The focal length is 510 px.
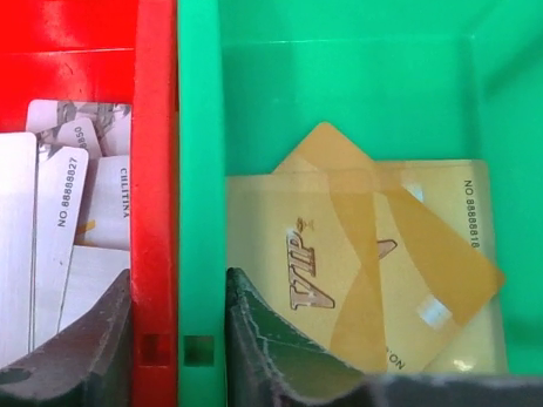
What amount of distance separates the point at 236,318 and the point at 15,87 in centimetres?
15.6

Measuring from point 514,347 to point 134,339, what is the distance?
0.517ft

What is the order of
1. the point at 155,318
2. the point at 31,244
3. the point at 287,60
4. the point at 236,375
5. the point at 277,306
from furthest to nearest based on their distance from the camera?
the point at 287,60 > the point at 277,306 > the point at 31,244 > the point at 155,318 > the point at 236,375

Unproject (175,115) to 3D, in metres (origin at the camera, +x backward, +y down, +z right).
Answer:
(-0.123, -0.022, -0.024)

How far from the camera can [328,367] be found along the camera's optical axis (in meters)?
0.080

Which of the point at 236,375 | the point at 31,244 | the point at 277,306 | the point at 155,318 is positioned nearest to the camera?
the point at 236,375

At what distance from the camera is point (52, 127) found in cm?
18.3

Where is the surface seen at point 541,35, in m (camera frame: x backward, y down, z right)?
(-0.190, -0.057, 0.090)

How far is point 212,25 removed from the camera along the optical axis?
0.418ft

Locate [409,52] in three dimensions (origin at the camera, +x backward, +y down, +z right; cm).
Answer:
(-22.4, -6.3, 5.6)

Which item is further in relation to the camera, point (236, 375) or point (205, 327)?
point (205, 327)

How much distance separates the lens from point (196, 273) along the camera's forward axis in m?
0.113

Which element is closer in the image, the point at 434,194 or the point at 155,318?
the point at 155,318

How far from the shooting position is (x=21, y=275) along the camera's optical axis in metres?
0.165

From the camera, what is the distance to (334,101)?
0.216 m

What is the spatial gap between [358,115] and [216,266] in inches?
4.80

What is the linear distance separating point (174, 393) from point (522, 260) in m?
0.140

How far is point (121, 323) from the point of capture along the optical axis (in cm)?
9.7

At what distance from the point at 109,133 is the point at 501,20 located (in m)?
0.154

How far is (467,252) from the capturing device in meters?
0.204

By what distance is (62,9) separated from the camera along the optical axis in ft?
0.599

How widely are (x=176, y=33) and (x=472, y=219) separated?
0.451 ft
